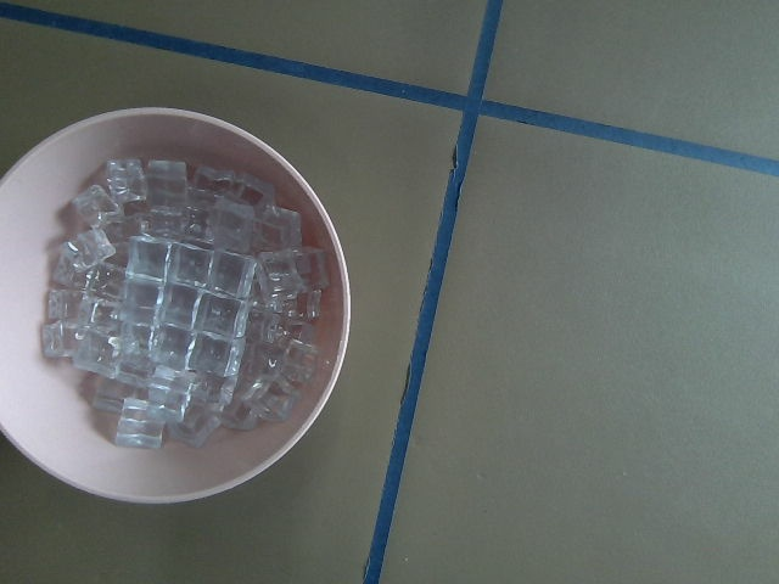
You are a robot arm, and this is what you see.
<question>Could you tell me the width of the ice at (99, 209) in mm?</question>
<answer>23 millimeters.</answer>
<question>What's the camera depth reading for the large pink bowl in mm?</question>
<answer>315 millimeters.</answer>
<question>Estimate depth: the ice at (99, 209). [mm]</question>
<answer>332 millimeters.</answer>
